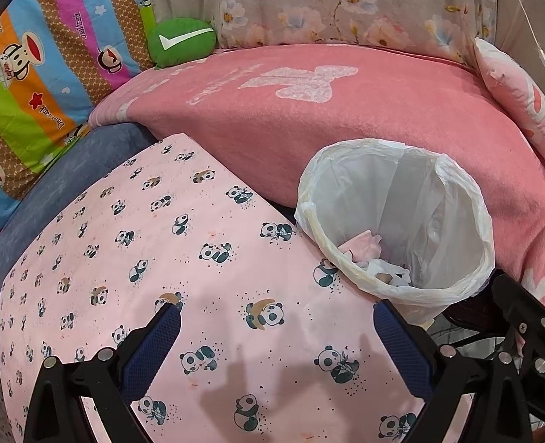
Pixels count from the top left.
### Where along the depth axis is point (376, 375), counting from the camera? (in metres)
It's 0.148 metres away.

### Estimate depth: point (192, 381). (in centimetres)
Estimated at 16.5 centimetres.

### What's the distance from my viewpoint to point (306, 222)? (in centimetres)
It's about 23.8 centimetres away.

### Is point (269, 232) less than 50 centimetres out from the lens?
Yes.

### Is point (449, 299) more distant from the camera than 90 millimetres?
Yes.

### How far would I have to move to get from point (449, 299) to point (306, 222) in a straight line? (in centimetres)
roughly 16.0 centimetres

